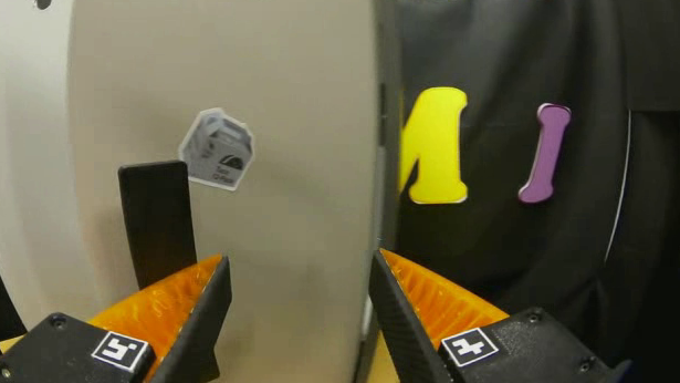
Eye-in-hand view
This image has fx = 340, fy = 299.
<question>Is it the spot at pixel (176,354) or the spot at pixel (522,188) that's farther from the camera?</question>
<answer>The spot at pixel (522,188).</answer>
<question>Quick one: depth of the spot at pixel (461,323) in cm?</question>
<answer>9.8 cm.</answer>
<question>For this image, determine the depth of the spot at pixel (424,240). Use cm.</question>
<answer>77.8 cm.</answer>
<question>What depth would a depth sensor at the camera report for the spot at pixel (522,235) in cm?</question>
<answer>72.1 cm.</answer>
